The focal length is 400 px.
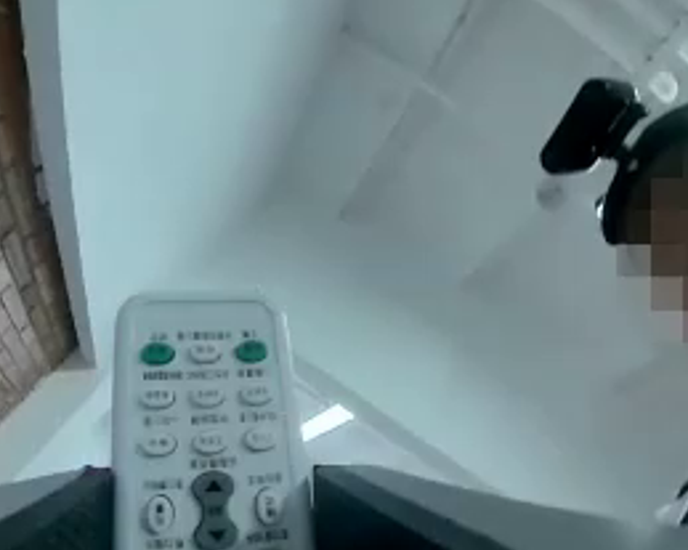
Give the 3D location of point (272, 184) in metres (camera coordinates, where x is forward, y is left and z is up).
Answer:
(2.614, 0.460, 0.608)

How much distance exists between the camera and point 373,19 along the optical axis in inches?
73.71

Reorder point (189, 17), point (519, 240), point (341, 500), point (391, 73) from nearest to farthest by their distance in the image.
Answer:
1. point (341, 500)
2. point (189, 17)
3. point (391, 73)
4. point (519, 240)

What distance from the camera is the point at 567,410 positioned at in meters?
2.730

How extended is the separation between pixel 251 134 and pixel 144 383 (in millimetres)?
1644

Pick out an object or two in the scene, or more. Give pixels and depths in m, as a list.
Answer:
- remote (211, 482): 0.081 m

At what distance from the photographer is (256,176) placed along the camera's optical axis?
2079mm

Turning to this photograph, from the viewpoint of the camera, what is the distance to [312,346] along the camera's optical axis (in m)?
2.084

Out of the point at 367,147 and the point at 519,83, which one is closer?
the point at 519,83

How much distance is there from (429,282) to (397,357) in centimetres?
66.8

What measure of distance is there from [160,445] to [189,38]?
0.943m

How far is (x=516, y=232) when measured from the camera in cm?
246.4

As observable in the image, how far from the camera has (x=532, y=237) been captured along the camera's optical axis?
96.67 inches

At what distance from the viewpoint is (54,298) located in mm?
1046

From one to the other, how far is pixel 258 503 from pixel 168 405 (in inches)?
1.23

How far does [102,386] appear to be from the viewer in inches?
55.93

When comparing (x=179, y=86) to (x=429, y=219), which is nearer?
(x=179, y=86)

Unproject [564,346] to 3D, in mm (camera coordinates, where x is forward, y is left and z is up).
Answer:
(2851, -1579, -494)
